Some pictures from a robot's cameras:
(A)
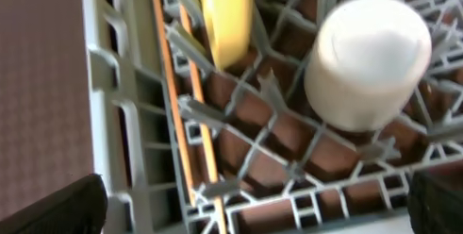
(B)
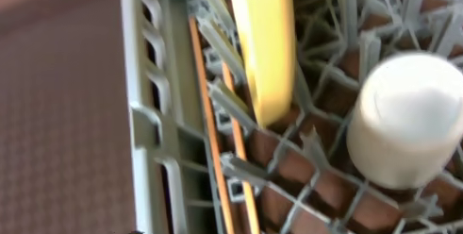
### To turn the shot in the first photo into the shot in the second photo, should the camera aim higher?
Yes.

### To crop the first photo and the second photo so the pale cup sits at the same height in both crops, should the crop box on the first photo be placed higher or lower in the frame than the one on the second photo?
Higher.

